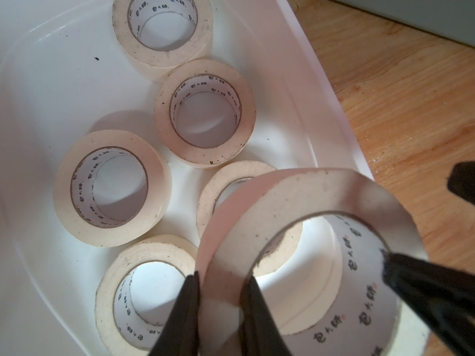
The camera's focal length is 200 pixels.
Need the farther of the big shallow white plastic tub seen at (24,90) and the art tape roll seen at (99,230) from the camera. big shallow white plastic tub
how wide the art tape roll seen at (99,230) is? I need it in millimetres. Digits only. 116
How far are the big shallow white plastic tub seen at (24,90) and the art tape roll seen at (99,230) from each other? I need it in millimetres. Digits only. 196
